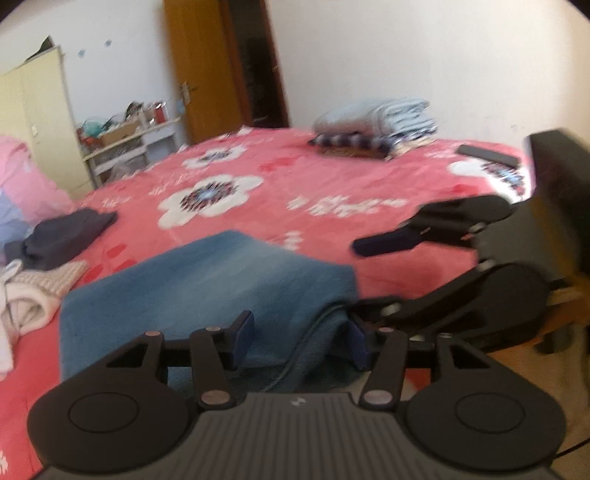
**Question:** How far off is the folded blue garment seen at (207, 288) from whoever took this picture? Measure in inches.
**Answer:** About 8in.

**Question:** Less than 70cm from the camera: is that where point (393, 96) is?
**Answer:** Nope.

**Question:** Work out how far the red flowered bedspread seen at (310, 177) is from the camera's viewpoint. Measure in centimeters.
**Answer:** Roughly 55cm.

